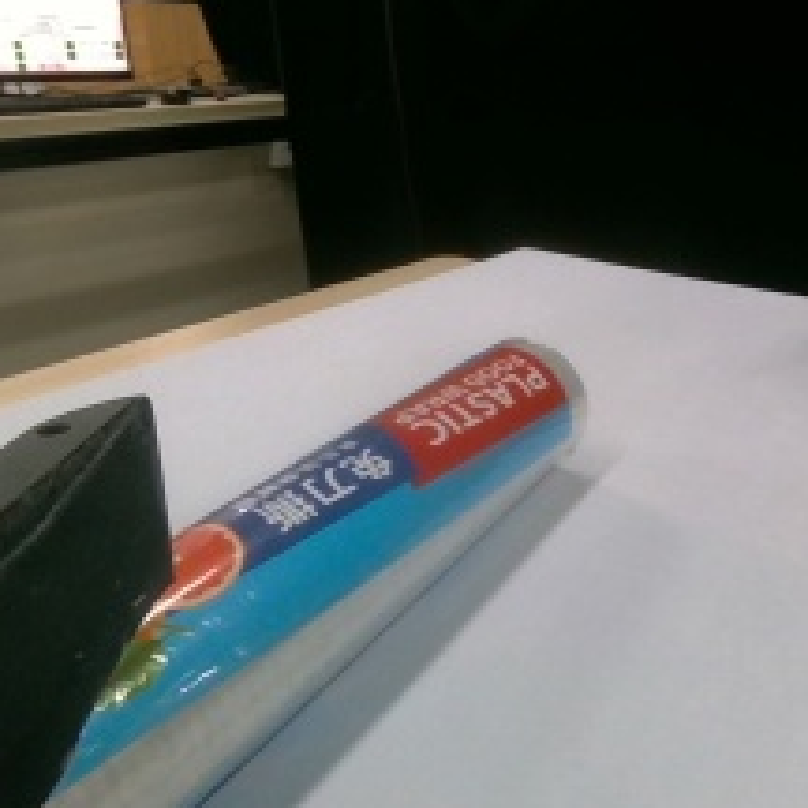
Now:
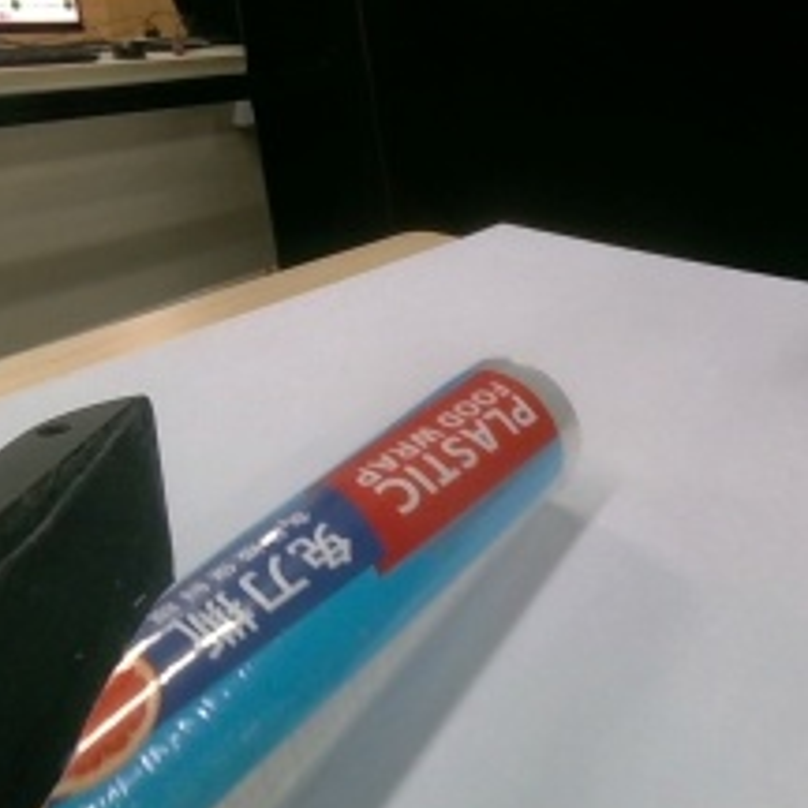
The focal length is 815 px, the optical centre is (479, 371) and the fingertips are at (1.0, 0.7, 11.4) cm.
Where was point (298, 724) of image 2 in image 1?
[351, 591]
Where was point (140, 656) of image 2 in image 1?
[225, 529]
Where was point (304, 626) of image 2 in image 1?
[354, 518]
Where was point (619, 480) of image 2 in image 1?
[623, 451]
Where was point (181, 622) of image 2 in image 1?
[257, 508]
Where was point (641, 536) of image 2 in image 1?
[644, 495]
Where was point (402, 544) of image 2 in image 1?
[433, 467]
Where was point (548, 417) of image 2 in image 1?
[558, 385]
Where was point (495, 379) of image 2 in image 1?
[513, 353]
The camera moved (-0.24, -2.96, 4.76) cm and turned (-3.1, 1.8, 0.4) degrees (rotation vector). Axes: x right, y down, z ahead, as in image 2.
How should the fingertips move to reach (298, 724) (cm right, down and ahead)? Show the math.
Same point in image 1: (351, 591)
Lens distortion: small
Corrected for the turn = (351, 591) rotated by (3.1, -1.8, -0.4) degrees = (328, 546)
Shift in y = 546 - 724 = -178 px
Pixels from centre = 546 - 371 = 175 px
Depth = (focal length × move down - pixels from centre × move ahead) / shift = (815 × (-2.96) - 175 × 4.76) / (-178) = (-2412.4 - 833) / (-178) = -3245.4 / (-178) = 18.2 cm
Right of the camera = (x - centre x) × depth / focal length = (298 - 479) × 18.2 / 815 = -4.0 cm
Down from the camera = (y - centre y) × depth / focal length = (724 - 371) × 18.2 / 815 = 7.9 cm
Offset = (right, down, depth) - fingertips = (-4.0, 7.9, 18.2) - (1.0, 0.7, 11.4) = (-5.0, 7.2, 6.8) cm
If I closed now, would that point be between the fingertips? no
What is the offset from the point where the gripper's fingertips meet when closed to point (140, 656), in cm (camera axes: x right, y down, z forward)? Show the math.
Same point in image 1: (225, 529)
Lens distortion: small
Corrected for the turn = (225, 529) rotated by (3.1, -1.8, -0.4) degrees = (200, 487)
Shift in y = 487 - 656 = -169 px
Pixels from centre = 487 - 371 = 116 px
Depth = (focal length × move down - pixels from centre × move ahead) / shift = (815 × (-2.96) - 116 × 4.76) / (-169) = (-2412.4 - 552.16) / (-169) = -2964.56 / (-169) = 17.5 cm
Right of the camera = (x - centre x) × depth / focal length = (140 - 479) × 17.5 / 815 = -7.3 cm
Down from the camera = (y - centre y) × depth / focal length = (656 - 371) × 17.5 / 815 = 6.1 cm
Offset = (right, down, depth) - fingertips = (-7.3, 6.1, 17.5) - (1.0, 0.7, 11.4) = (-8.3, 5.4, 6.1) cm
If I closed now, would that point be between the fingertips? no
